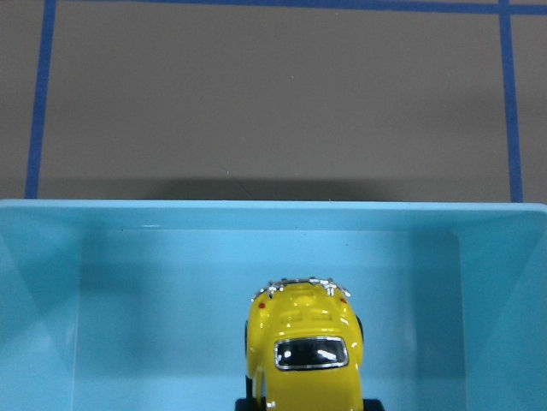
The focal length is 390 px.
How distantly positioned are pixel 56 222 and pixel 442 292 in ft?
0.960

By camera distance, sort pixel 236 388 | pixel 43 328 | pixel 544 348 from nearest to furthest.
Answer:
pixel 544 348, pixel 43 328, pixel 236 388

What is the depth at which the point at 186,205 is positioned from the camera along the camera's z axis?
0.217m

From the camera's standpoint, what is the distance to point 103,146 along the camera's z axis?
1.078ft

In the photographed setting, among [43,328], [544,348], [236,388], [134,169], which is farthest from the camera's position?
[134,169]

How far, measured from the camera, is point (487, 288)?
0.925 ft

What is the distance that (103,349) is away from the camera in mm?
306

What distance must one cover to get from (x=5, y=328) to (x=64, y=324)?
2.51 inches

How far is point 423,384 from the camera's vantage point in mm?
304

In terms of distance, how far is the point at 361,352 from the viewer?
0.154 m

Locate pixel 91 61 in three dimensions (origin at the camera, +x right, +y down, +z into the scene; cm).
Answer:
(-15.6, -12.2, 33.8)

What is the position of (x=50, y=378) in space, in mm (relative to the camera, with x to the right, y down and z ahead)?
(-160, 124, 281)

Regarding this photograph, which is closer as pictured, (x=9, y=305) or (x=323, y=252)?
(x=9, y=305)

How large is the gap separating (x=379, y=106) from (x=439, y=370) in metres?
0.217

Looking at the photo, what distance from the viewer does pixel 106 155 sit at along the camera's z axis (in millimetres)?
328

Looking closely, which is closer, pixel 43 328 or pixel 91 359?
pixel 43 328

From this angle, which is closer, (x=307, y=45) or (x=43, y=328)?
(x=43, y=328)

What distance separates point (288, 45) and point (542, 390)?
1.002 ft

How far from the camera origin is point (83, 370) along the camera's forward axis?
0.305 meters

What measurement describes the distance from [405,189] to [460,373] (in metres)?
0.149

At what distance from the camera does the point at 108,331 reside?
308 mm

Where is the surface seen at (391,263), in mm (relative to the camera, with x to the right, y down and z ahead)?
(94, 47, 315)

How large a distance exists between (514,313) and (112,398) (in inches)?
11.59
